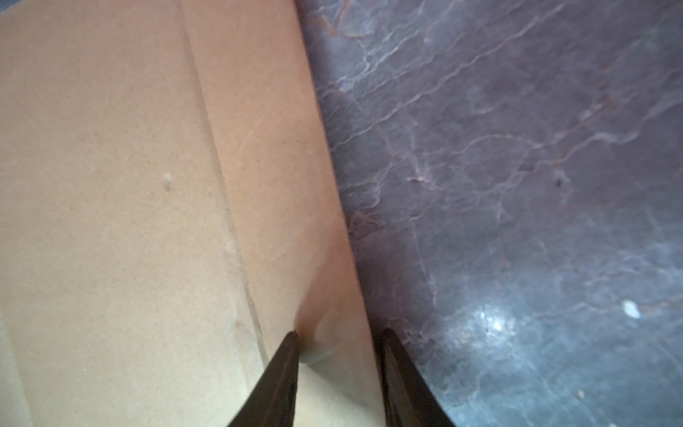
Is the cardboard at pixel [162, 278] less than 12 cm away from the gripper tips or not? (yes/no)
yes
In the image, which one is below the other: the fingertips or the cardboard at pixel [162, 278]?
the fingertips
